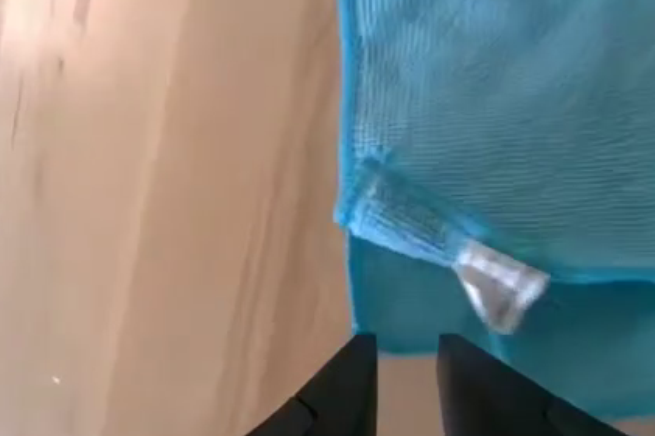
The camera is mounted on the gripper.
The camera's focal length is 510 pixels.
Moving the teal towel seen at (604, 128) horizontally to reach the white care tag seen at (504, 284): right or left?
left
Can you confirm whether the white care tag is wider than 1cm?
yes
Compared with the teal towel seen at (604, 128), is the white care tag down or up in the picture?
down
